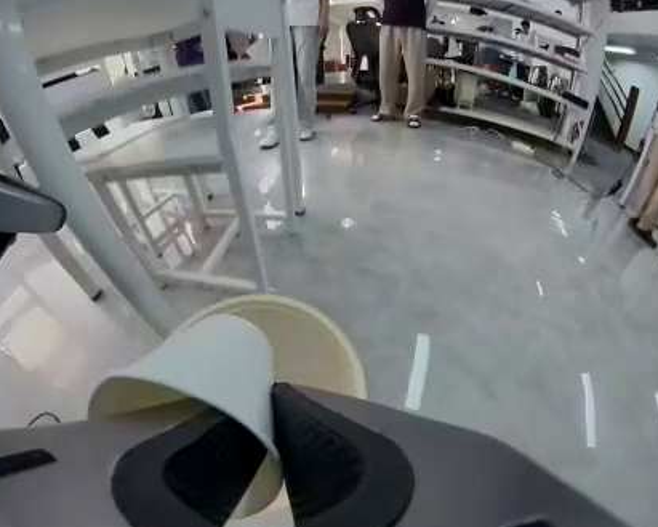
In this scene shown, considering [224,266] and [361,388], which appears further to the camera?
[224,266]

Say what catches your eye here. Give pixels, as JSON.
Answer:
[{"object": "white paper cup", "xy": [191, 375]}]

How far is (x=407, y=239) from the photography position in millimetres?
902

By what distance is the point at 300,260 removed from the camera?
79.1 centimetres

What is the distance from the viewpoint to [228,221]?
0.953m

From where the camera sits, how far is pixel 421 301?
2.288 ft

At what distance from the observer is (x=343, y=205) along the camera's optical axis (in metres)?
1.057

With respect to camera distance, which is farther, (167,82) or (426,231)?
(426,231)

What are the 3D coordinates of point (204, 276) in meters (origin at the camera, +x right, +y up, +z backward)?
(-0.336, -0.035, -0.596)

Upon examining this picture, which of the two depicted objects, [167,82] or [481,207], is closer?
[167,82]

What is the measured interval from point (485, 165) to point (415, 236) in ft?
3.899

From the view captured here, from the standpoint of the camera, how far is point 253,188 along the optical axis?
122.4cm

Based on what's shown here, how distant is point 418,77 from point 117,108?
8.307 feet

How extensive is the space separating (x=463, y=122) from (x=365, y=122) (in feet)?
4.310

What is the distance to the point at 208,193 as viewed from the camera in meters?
1.131

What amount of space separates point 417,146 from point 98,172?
1.942m

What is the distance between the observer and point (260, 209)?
1063mm

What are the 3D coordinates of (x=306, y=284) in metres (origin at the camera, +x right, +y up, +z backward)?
(-0.065, -0.062, -0.715)
